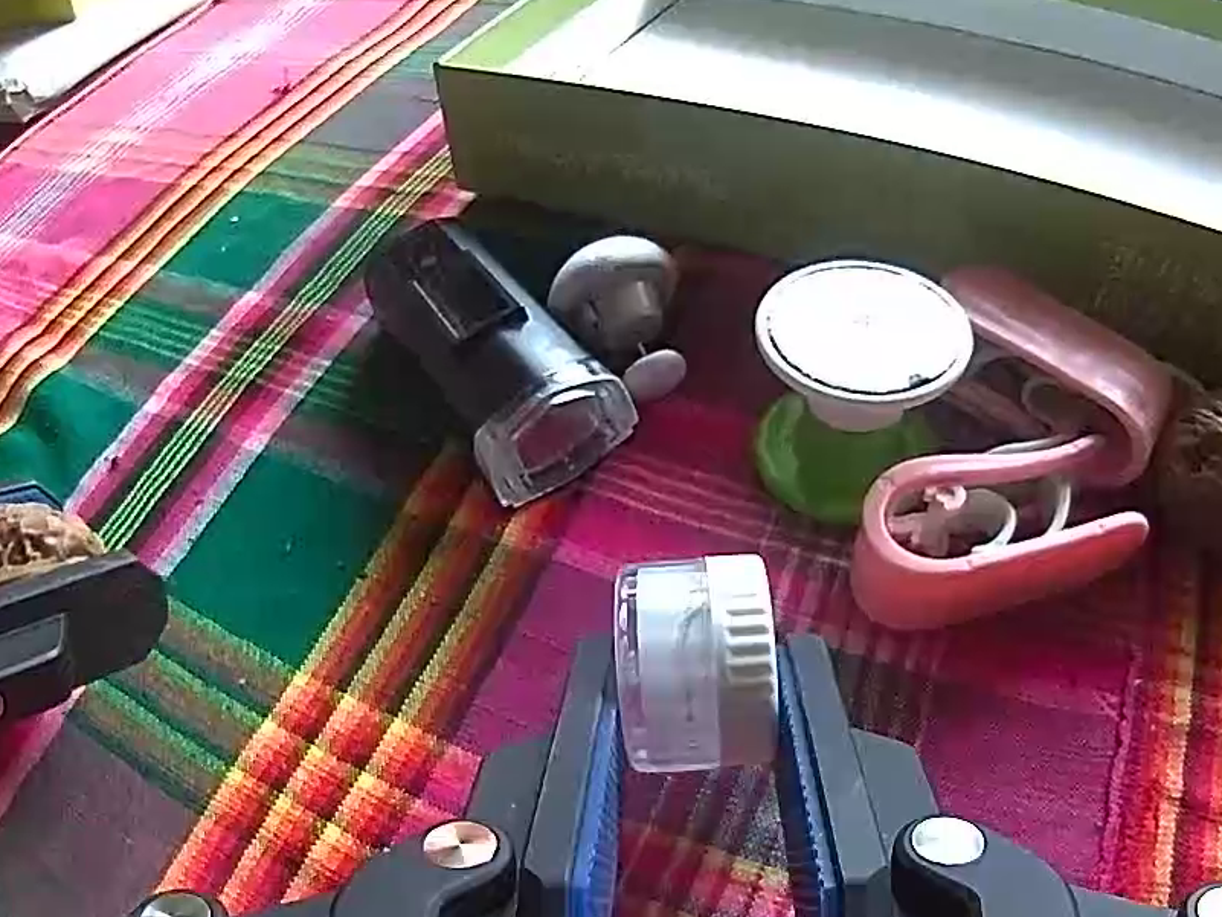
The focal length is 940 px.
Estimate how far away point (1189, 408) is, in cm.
14.7
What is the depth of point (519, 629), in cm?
14.5
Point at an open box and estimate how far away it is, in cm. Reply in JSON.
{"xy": [942, 199], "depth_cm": 17.1}
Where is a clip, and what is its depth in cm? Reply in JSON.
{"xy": [1003, 527], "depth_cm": 14.1}
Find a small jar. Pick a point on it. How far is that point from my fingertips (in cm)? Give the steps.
Where the fingertips would meet: at (696, 686), depth ≈ 12.9 cm
Small jar: at (697, 659), depth ≈ 10.4 cm
Ahead = object depth - fingertip depth = 10.4 - 12.9 = -2.5 cm
Right of the fingertips ≈ 0.0 cm
Down from the fingertips ≈ -1.0 cm
Straight-line distance = √(ahead² + right² + down²) = √((-2.5)² + 0.0² + (-1.0)²) = 2.7 cm
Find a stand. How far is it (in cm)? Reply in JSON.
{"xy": [858, 351], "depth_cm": 14.0}
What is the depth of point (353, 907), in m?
0.07
